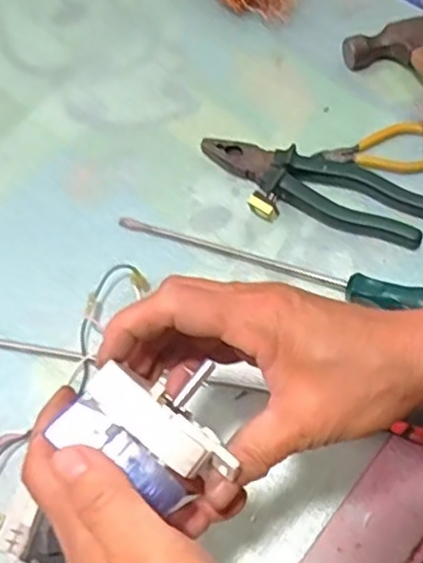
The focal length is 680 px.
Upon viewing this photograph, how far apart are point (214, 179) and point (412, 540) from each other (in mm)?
317

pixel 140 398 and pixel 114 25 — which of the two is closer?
pixel 140 398

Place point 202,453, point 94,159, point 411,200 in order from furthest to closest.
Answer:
point 94,159, point 411,200, point 202,453

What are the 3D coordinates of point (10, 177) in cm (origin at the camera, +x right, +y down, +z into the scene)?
(-17.1, -8.9, 59.2)

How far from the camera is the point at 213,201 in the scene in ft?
1.867

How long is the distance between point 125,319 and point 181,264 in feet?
0.858

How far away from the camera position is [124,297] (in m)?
0.544

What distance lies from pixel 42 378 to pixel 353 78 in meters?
0.371

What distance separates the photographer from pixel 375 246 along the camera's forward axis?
535mm

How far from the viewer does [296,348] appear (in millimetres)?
286

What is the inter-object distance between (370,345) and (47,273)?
0.341m

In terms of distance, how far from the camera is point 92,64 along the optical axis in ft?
2.079

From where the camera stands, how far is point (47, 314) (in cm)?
54.4

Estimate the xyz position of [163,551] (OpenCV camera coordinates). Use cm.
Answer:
(-1.6, 9.2, 23.4)

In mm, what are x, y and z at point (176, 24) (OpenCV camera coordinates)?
(-33, -243, 641)

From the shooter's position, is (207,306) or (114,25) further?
(114,25)

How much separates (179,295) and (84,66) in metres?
0.415

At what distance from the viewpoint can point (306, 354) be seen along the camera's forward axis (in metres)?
0.284

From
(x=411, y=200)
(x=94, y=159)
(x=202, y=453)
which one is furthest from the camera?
(x=94, y=159)

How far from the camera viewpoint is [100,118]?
0.611 meters

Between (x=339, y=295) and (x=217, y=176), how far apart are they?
0.148 meters

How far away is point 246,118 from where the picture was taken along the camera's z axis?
59.7cm

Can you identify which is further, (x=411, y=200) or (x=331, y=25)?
(x=331, y=25)
